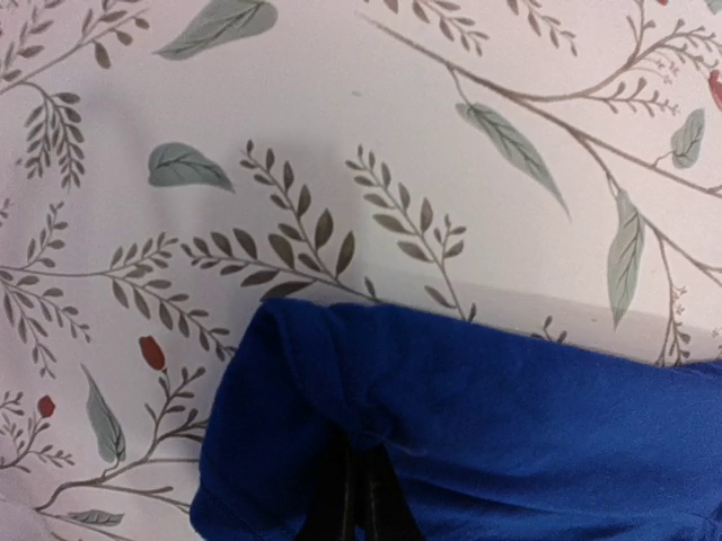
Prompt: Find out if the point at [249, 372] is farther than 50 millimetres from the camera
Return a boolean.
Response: True

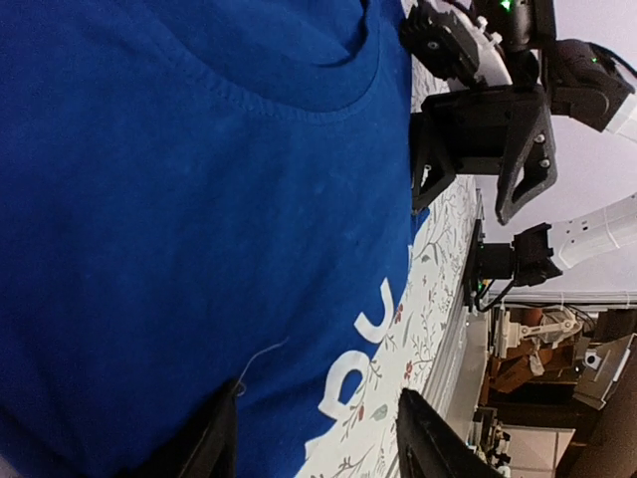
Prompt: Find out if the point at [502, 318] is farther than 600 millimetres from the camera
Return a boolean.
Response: True

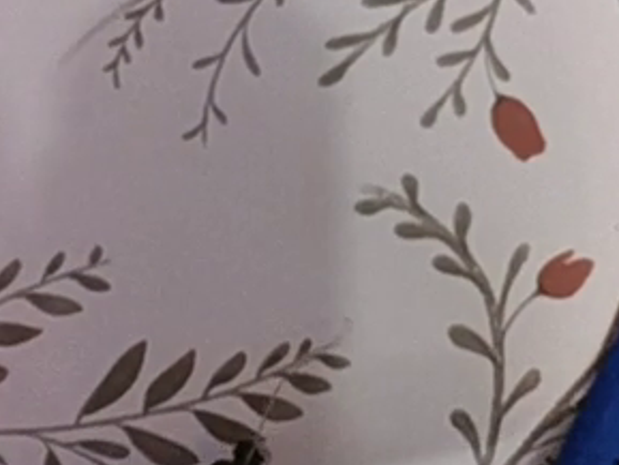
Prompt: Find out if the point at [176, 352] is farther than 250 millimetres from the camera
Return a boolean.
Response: False

